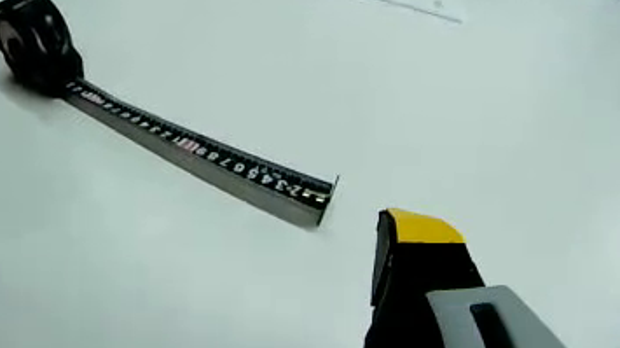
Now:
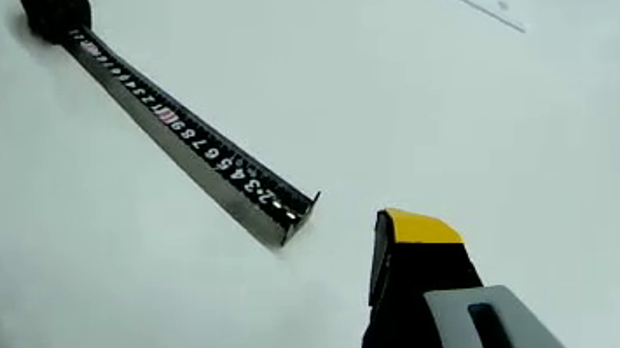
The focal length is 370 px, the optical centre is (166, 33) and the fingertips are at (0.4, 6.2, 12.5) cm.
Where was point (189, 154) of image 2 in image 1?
[219, 173]
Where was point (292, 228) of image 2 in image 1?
[325, 208]
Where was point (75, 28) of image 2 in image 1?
[71, 81]
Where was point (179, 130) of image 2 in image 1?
[203, 155]
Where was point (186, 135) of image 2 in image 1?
[211, 158]
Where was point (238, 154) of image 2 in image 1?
[261, 164]
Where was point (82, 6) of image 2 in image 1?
[74, 59]
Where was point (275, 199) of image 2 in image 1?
[303, 190]
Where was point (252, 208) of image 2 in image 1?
[287, 202]
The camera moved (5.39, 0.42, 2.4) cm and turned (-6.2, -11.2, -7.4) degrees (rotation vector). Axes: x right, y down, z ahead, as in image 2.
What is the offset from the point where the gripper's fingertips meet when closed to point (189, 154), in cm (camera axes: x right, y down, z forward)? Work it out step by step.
Same point in image 1: (219, 173)
Lens distortion: small
Corrected for the turn = (219, 173) rotated by (6.2, 11.2, 7.4) degrees = (276, 144)
Shift in x = 276 - 189 = 87 px
Pixels from centre = 276 - 166 = 110 px
Depth = (focal length * move right - pixels from centre * move ahead) / shift = (370 * 5.39 - 110 * 2.4) / 87 = (1994.3 - 264) / 87 = 1730.3 / 87 = 19.9 cm
Right of the camera ~ 1.3 cm
Down from the camera ~ 6.8 cm
Offset = (right, down, depth) - fingertips = (1.3, 6.8, 19.9) - (0.4, 6.2, 12.5) = (0.9, 0.6, 7.4) cm
Would the fingertips close on that exact spot? no
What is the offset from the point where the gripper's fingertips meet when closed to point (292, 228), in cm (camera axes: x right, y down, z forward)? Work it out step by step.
Same point in image 1: (325, 208)
Lens distortion: too large to triangulate
Estimated depth ~ 14.8 cm
Right of the camera ~ 5.8 cm
Down from the camera ~ 9.0 cm
Offset = (right, down, depth) - fingertips = (5.8, 9.0, 14.8) - (0.4, 6.2, 12.5) = (5.4, 2.8, 2.3) cm
Would the fingertips close on that exact spot? no
